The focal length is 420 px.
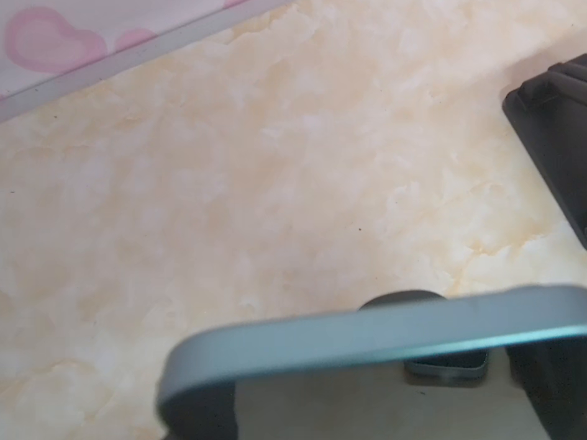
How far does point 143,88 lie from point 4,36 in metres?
0.09

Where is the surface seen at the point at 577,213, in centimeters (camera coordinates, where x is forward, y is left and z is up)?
(22.7, -17.6, 0.2)

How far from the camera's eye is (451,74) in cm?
27.5

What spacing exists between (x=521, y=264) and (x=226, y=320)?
7.21 inches

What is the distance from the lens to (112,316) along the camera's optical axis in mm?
296

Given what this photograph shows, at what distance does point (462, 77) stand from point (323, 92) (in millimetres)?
101

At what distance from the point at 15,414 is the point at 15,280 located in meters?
0.07

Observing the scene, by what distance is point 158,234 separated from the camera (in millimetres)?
302

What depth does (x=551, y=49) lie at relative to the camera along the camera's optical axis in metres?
0.26

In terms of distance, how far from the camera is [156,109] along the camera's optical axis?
1.066 ft

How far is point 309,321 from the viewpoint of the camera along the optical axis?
0.202ft

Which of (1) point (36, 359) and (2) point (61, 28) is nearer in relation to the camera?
(1) point (36, 359)

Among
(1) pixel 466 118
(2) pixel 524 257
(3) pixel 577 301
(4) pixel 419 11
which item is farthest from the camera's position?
(4) pixel 419 11

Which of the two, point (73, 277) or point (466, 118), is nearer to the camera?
point (466, 118)

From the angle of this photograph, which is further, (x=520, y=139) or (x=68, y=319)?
(x=68, y=319)

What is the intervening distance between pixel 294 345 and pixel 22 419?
290mm

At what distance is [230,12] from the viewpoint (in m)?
0.34

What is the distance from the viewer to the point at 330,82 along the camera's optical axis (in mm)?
297

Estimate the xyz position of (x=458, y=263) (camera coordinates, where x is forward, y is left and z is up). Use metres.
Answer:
(0.248, -0.103, -0.026)

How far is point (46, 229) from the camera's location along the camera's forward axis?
322mm

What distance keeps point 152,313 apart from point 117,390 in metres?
0.04

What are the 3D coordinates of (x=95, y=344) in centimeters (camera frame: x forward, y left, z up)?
(29.5, 11.1, -6.6)

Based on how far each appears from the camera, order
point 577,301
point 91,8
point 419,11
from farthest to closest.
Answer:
point 91,8
point 419,11
point 577,301
